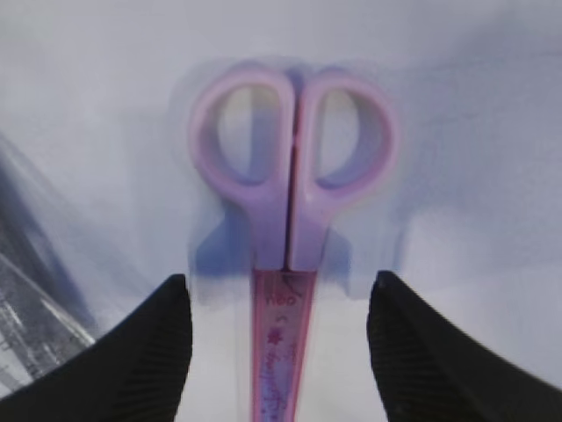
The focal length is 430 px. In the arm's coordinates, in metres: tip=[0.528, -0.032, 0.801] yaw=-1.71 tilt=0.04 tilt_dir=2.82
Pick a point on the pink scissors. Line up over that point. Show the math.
Pink scissors: pixel (290, 220)
Where the gripper would land: (278, 284)
Offset right in the picture ≈ 0.003 m
Offset up in the picture ≈ 0.019 m
Picture right, in the arm's axes = (cos(yaw), sin(yaw)) = (cos(-1.71), sin(-1.71)) = (-0.139, -0.990)
Picture up, in the arm's axes = (-sin(yaw), cos(yaw)) = (0.990, -0.139)
Move = offset right × picture right + offset up × picture up = 0.003 × (-0.139, -0.990) + 0.019 × (0.990, -0.139) = (0.018, -0.006) m
Goal = tip + move = (0.528, -0.032) + (0.018, -0.006) = (0.546, -0.038) m
Distance to move = √(0.018² + (-0.006)²) = 0.019 m
Lined up before moving (within 0.02 m)? 0.019 < 0.02, so yes
